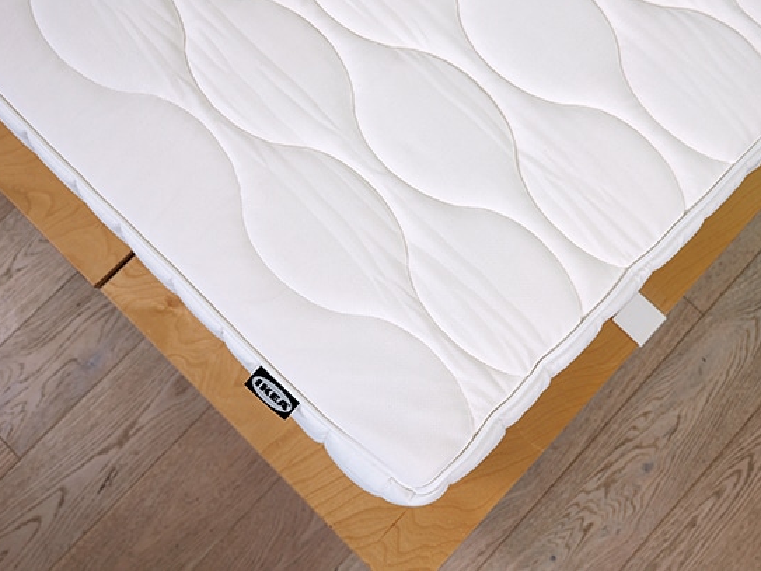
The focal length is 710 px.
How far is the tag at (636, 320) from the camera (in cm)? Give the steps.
Edges: (653, 304), (625, 334)
Actual size ≈ 4.9 cm
Apparent size = sqrt((653 - 625)^2 + (334 - 304)^2) = 41 px
Distance = focal length * actual size / apparent size = 710 * 4.9 / 41 = 84.9 cm
